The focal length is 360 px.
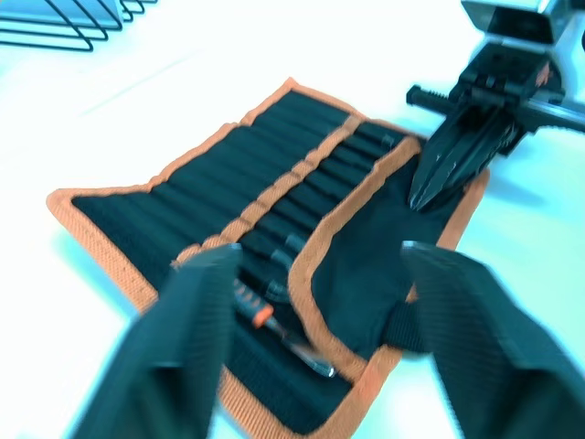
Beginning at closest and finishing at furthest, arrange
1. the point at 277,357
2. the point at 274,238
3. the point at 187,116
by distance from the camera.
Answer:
the point at 277,357
the point at 274,238
the point at 187,116

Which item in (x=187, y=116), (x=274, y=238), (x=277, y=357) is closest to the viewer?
(x=277, y=357)

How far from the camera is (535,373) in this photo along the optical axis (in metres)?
0.06

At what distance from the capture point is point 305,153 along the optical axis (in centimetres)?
23.0

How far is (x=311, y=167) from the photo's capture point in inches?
8.66

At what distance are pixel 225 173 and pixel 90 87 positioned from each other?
0.511 ft

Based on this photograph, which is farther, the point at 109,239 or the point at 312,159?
the point at 312,159

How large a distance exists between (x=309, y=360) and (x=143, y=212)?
11.3 centimetres

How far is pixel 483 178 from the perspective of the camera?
219mm

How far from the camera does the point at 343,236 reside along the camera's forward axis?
0.18 meters

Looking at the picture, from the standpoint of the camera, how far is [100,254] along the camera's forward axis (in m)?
0.16

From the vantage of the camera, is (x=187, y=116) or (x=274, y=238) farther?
(x=187, y=116)

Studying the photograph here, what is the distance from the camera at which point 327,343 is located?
5.78 inches

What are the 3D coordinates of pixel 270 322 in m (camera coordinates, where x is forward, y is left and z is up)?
(0.154, 0.010, -0.045)

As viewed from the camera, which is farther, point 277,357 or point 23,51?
point 23,51

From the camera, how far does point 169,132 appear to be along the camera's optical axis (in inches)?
9.26

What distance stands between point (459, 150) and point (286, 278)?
0.13 metres

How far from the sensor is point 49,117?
9.85 inches

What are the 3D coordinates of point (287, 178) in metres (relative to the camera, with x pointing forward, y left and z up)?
(0.213, 0.003, 0.023)

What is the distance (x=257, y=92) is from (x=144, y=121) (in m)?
0.08

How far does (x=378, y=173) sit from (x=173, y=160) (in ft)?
0.41

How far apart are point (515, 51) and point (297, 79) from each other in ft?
0.50

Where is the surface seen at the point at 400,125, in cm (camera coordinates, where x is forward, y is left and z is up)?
(24.5, -7.4, 6.3)
